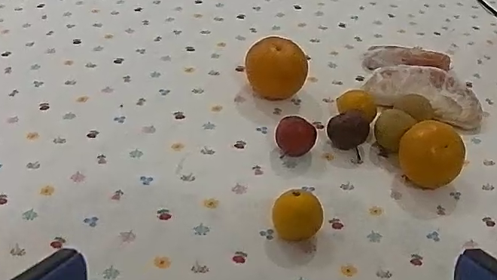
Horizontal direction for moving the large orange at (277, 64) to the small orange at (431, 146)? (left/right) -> right
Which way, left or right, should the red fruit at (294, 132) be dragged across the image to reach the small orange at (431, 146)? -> right
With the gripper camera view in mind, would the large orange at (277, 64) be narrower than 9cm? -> yep
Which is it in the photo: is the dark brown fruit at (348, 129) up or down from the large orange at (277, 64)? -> down
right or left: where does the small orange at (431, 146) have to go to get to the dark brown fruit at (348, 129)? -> left
